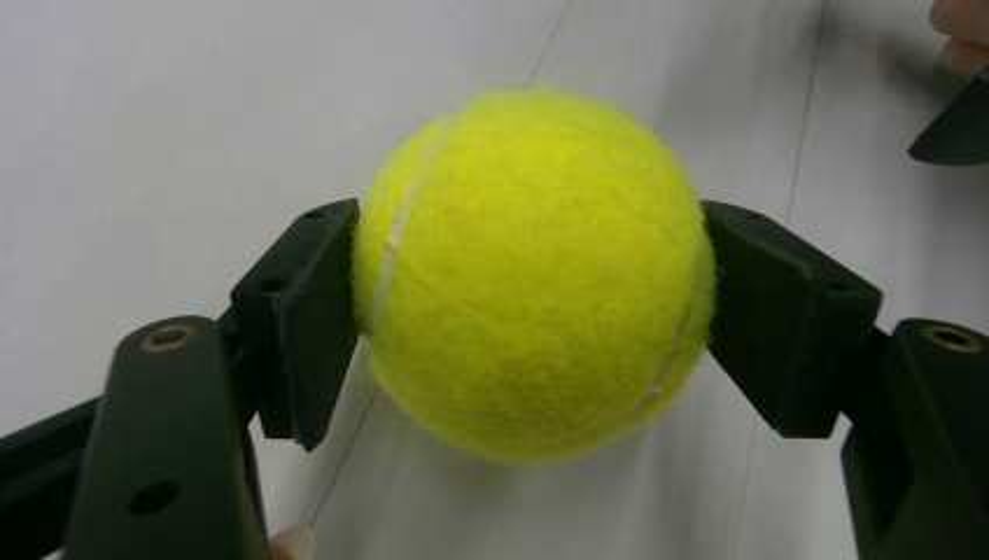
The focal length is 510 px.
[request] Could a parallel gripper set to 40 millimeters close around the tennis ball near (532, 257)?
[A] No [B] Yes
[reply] [A] No
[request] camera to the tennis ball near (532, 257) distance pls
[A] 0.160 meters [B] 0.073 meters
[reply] [B] 0.073 meters
